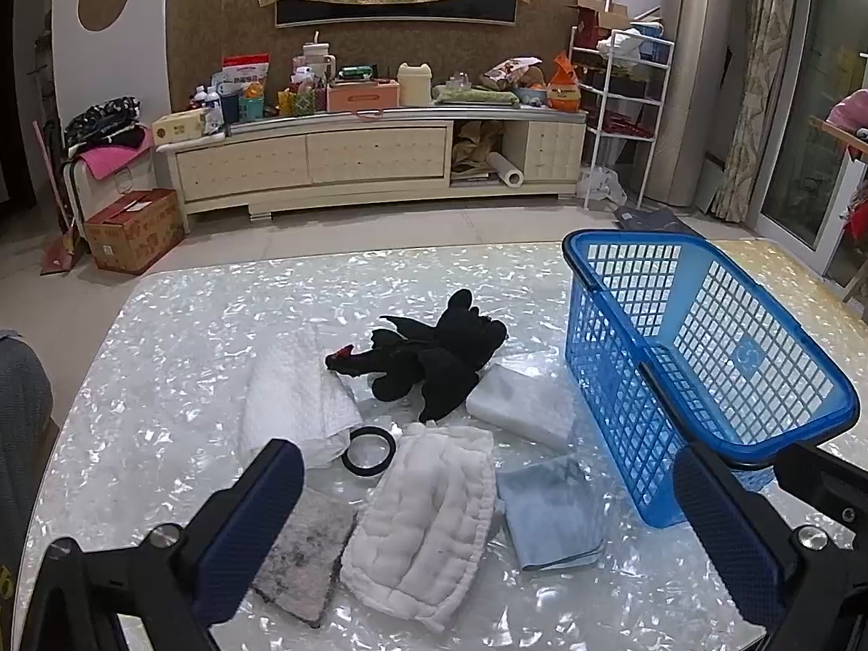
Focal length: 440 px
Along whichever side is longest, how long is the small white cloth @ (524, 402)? 95 millimetres
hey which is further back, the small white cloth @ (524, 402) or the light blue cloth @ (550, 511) the small white cloth
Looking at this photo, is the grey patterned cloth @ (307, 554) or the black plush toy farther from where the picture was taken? the black plush toy
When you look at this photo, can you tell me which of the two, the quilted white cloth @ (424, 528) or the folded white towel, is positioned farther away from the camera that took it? the folded white towel
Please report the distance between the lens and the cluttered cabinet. 1610 millimetres
